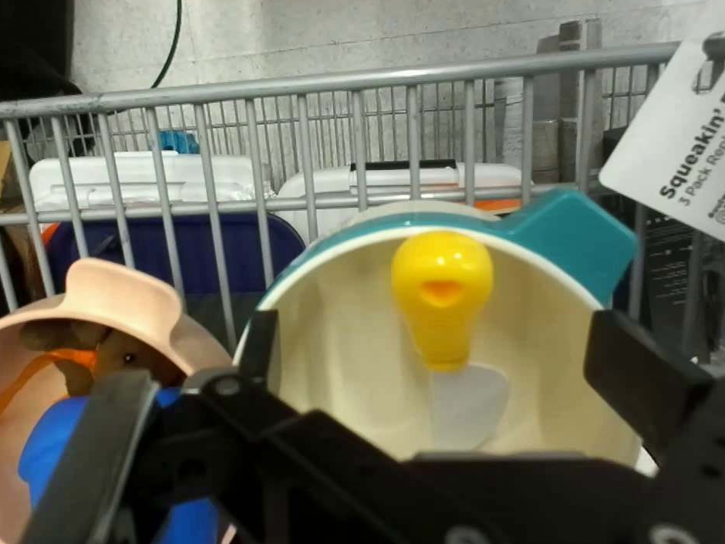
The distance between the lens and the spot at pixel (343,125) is 32.3 in.
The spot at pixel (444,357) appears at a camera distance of 7.3 in.
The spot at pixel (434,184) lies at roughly 24.2 in from the camera.
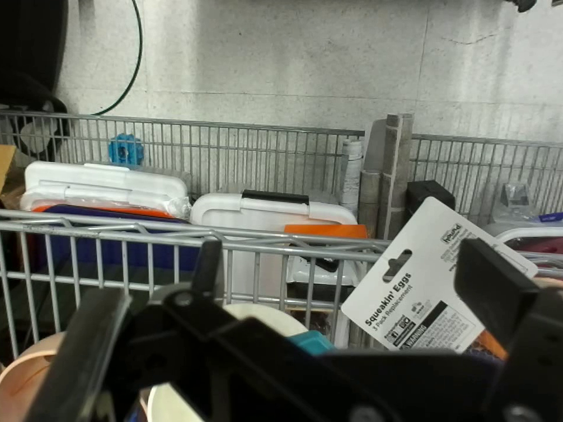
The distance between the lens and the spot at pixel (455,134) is 38.0 in.
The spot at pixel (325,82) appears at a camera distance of 37.3 in.
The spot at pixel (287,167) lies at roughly 37.0 in from the camera.
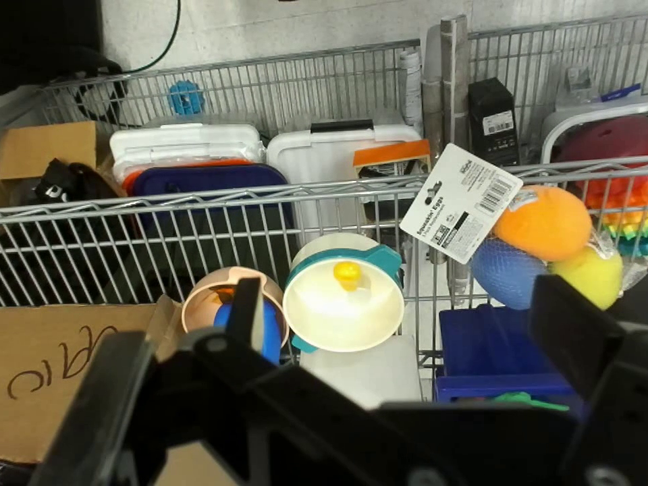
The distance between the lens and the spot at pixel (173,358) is 4.6 in.
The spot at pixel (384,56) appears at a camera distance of 39.3 in.
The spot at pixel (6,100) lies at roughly 39.2 in from the camera.
